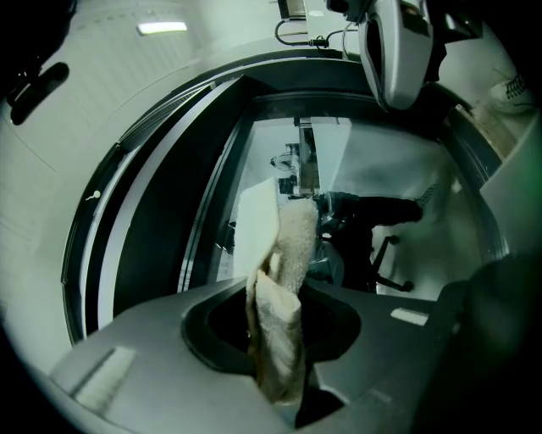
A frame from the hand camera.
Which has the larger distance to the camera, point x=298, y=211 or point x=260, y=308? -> point x=298, y=211
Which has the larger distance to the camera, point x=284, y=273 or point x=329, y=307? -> point x=284, y=273
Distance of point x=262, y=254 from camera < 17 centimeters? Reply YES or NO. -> YES
